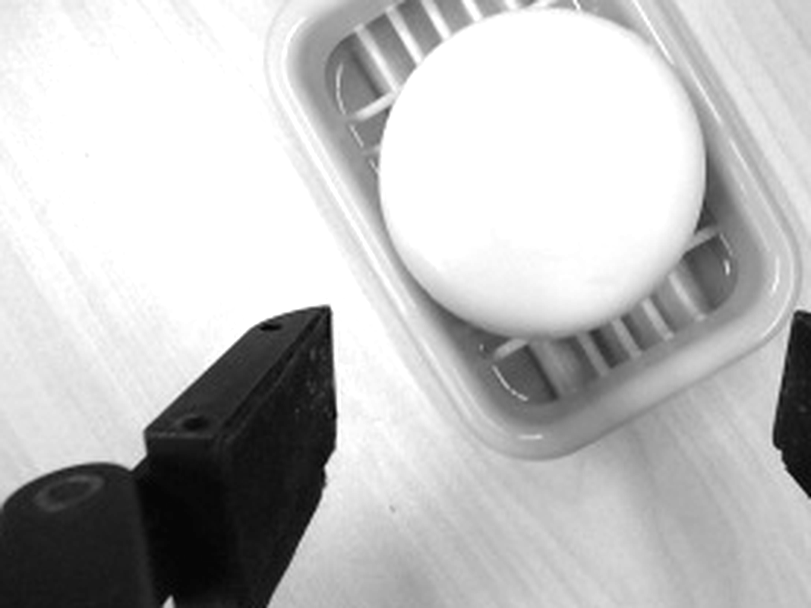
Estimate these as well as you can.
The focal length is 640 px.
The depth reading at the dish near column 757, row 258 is 14.4 centimeters.
